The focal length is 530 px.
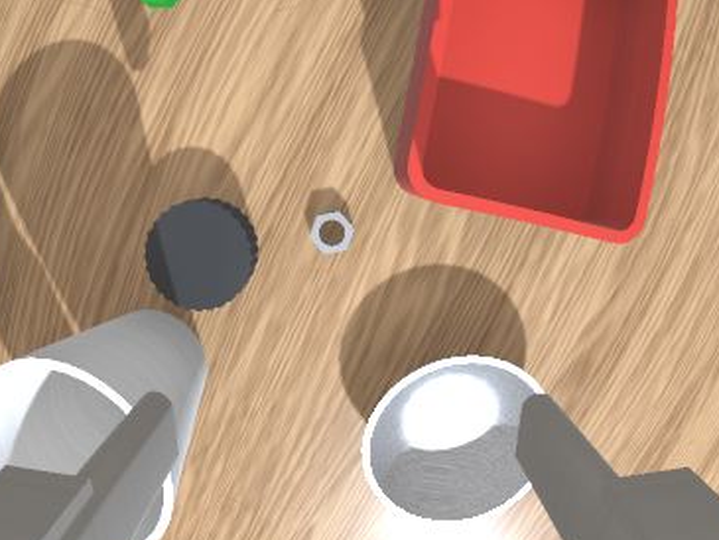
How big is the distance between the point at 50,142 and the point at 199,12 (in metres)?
0.089

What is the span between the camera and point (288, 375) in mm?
232

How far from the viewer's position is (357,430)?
0.238 metres

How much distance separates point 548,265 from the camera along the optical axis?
8.94 inches

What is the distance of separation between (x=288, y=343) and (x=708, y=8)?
0.269 m

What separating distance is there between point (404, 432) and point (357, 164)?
122 mm

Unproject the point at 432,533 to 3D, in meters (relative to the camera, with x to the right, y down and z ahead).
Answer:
(0.039, 0.139, 0.252)

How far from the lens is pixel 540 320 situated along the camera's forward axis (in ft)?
0.761

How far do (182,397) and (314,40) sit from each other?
0.491ft

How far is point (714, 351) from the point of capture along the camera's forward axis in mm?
241

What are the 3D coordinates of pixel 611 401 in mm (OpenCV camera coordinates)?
(129, 66, 242)

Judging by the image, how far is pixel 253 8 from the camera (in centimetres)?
20.1

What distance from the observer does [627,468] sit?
0.824 ft

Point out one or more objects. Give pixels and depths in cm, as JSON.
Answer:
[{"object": "tray", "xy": [542, 79], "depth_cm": 20.8}, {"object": "cap", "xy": [201, 253], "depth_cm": 20.0}, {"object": "cup", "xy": [79, 414], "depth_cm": 19.5}, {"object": "nut", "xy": [331, 245], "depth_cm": 21.5}, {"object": "bowl", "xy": [450, 440], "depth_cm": 23.7}]

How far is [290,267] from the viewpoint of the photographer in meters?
0.223
